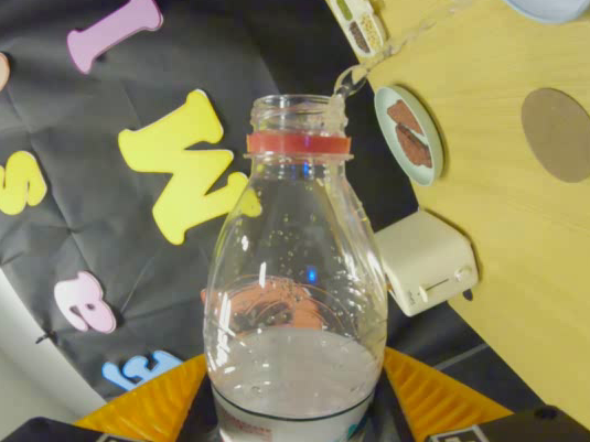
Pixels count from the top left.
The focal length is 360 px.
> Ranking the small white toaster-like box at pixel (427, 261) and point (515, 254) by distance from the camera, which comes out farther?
the small white toaster-like box at pixel (427, 261)
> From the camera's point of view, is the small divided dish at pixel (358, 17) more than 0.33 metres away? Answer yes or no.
yes
